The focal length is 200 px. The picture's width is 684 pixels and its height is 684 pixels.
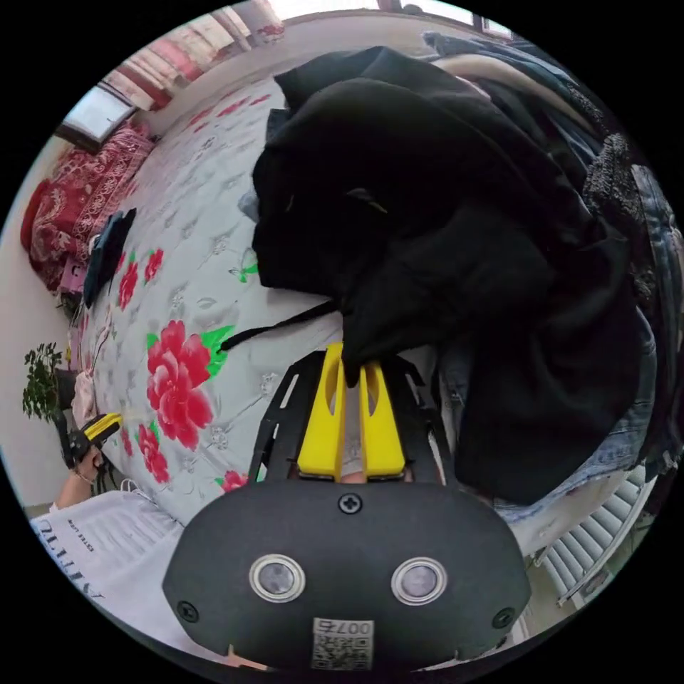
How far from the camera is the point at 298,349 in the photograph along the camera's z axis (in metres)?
0.220

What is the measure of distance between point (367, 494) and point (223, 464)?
28.9 cm

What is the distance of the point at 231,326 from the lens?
239mm

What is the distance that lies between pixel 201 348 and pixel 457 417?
1.098ft

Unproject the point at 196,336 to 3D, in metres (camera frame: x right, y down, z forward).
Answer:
(-0.220, -0.022, 0.252)

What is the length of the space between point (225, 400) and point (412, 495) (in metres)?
0.261

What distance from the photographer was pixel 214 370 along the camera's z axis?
24.1 cm

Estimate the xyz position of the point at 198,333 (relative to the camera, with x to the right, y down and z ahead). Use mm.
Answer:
(-216, -26, 251)

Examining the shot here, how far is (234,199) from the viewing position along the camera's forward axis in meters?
0.258

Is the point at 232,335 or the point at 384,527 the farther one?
the point at 232,335

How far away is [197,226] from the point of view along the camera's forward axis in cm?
27.4

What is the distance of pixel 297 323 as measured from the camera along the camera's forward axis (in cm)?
22.1

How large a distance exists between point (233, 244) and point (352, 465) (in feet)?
1.114

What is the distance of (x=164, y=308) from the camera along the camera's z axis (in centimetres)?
27.6

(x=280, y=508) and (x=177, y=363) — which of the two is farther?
(x=177, y=363)

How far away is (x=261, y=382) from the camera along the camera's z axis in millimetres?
226

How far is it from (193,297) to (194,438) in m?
0.222

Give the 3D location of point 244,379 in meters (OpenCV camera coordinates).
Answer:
(-0.124, 0.035, 0.231)

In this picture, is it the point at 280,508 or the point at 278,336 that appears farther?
the point at 278,336

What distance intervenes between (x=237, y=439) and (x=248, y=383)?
8.1 cm

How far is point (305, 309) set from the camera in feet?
0.723
